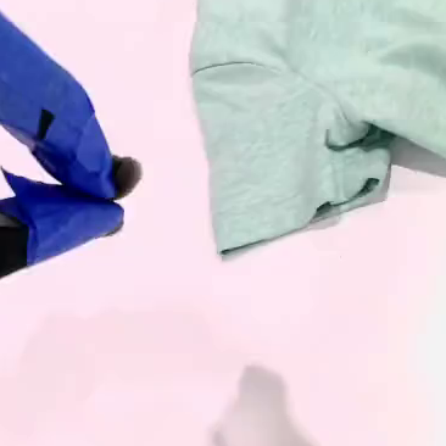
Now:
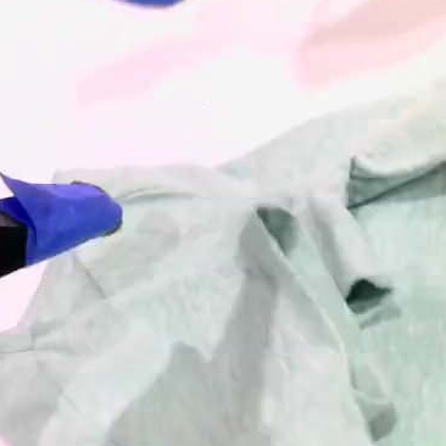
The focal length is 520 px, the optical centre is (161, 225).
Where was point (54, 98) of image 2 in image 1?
out of view
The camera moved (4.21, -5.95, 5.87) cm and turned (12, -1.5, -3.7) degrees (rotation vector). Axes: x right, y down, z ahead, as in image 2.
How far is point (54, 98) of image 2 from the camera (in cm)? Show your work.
Match in image 1: out of view, so can't triangulate
Depth by eye ≈ 26.5 cm
